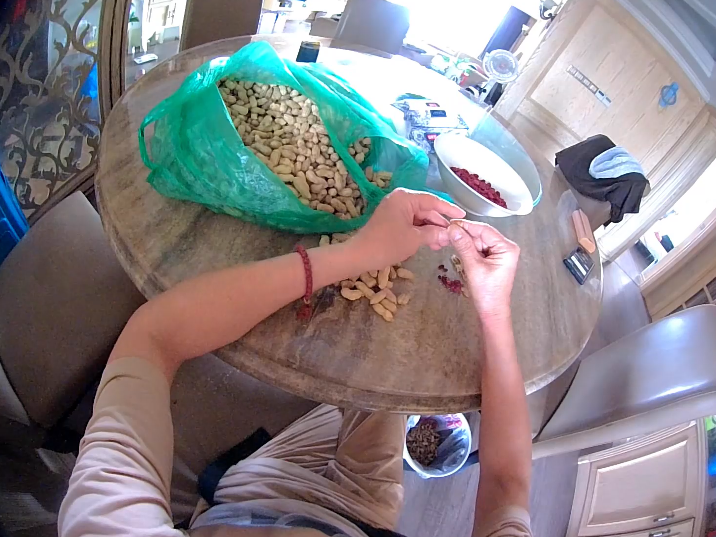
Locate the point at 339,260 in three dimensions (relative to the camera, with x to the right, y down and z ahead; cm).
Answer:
(-1.8, -0.7, 28.5)

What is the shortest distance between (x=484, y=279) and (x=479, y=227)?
0.192 feet

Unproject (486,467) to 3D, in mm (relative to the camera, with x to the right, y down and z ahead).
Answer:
(154, 250, 291)

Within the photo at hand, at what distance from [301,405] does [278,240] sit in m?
0.354

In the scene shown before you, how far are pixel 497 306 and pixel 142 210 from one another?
18.03 inches

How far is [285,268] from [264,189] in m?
0.103

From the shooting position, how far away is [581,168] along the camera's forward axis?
3.502 ft

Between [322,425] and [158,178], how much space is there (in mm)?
467

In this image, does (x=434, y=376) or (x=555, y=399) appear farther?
(x=555, y=399)

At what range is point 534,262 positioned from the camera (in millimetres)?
520

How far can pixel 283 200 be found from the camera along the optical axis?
319 millimetres

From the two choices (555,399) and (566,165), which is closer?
(555,399)

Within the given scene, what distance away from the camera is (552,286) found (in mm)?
499

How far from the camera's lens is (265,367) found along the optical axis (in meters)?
0.295

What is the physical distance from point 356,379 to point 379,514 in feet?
0.952

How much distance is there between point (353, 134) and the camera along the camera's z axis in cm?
37.6

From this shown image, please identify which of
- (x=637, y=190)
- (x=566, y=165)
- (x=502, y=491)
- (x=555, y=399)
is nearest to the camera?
(x=502, y=491)

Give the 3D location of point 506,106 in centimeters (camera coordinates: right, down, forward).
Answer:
(119.1, -135.8, 201.1)

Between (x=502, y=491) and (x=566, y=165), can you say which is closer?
(x=502, y=491)

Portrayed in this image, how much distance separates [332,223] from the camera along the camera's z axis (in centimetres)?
36.0

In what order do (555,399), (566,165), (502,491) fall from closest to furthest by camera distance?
(502,491), (555,399), (566,165)

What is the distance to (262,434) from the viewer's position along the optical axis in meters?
0.496

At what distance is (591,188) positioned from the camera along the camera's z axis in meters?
0.989
